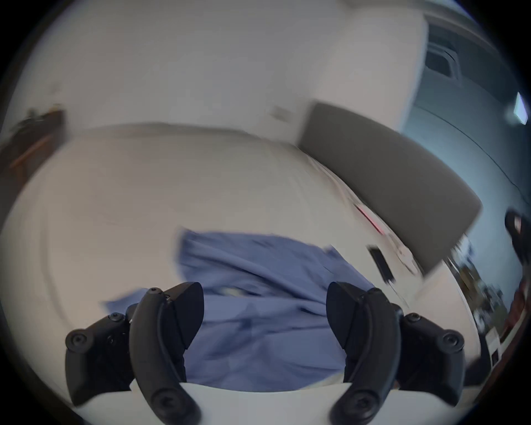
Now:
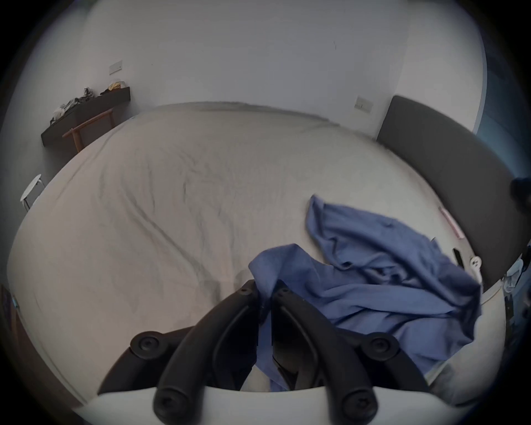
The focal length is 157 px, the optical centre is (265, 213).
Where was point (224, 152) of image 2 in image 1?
[126, 191]
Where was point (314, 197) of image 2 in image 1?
[184, 229]
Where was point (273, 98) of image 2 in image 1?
[191, 116]
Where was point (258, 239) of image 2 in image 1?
[138, 268]
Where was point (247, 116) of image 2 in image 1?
[159, 142]
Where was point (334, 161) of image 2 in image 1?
[224, 183]
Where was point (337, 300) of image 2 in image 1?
hidden
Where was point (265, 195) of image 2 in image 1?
[148, 231]
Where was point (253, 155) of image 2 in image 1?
[148, 191]
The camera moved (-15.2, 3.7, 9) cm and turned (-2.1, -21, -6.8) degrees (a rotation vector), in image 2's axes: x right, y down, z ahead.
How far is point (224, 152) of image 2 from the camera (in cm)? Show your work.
In image 1: (126, 191)
Lens distortion: too large to triangulate
Depth by eye ≈ 38.4 cm
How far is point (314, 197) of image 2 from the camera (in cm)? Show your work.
In image 1: (184, 229)
Lens distortion: too large to triangulate
Depth by eye ≈ 29.2 cm
